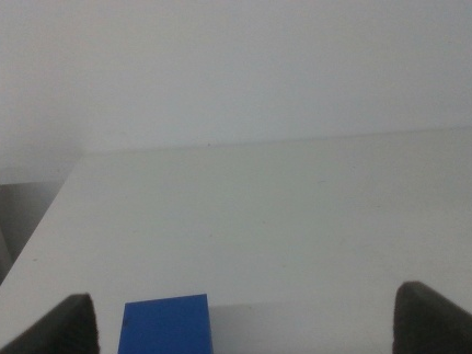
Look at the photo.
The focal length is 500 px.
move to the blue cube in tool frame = left by 0.041 m; down by 0.104 m; forward by 0.130 m
